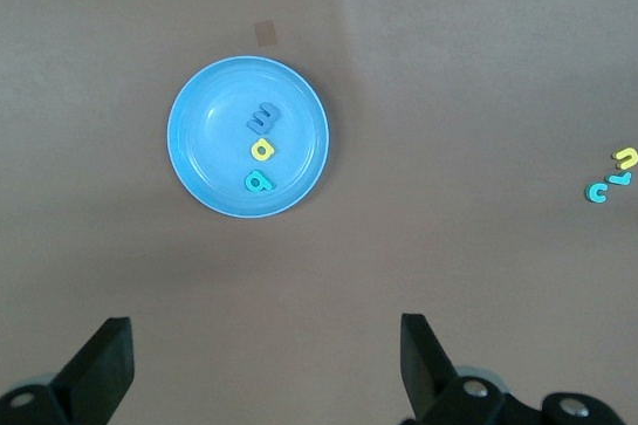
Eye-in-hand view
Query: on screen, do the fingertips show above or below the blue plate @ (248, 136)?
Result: In the photo, the fingertips are below the blue plate @ (248, 136).
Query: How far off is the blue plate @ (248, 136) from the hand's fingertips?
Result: That's about 16.6 in.
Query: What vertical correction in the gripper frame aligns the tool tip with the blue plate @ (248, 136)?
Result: The gripper should go 1.8 in up.
